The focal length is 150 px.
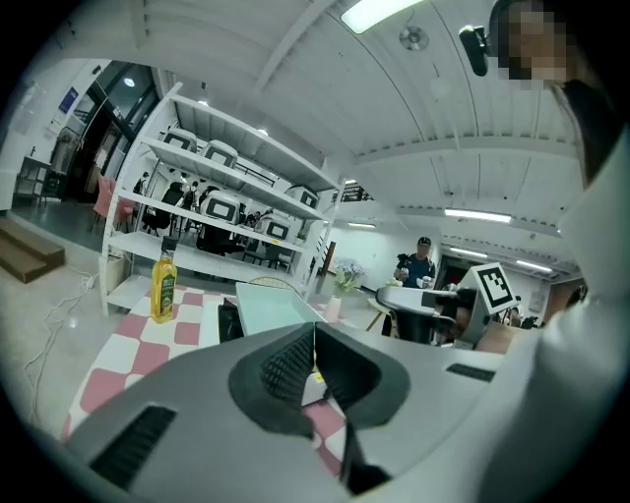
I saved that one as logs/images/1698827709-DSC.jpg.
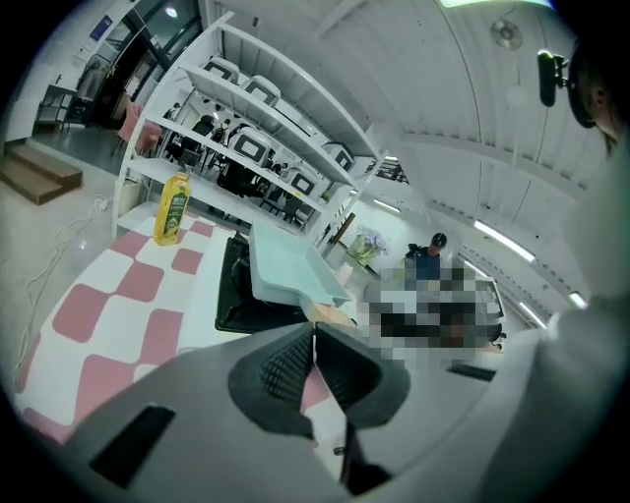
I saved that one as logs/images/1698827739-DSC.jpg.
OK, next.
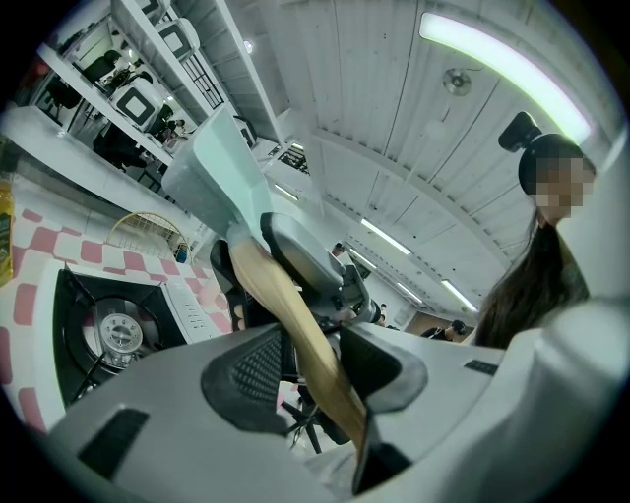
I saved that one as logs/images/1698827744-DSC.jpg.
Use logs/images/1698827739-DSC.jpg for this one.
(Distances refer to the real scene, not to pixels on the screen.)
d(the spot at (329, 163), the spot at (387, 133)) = 149 cm
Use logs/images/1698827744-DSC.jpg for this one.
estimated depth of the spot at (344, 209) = 381 cm
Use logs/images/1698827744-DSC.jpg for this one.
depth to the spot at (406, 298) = 455 cm
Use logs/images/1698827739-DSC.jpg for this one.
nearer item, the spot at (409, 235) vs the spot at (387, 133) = the spot at (387, 133)
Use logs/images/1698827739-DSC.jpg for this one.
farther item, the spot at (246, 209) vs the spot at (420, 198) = the spot at (420, 198)
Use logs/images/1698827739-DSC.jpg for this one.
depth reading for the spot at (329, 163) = 120 cm
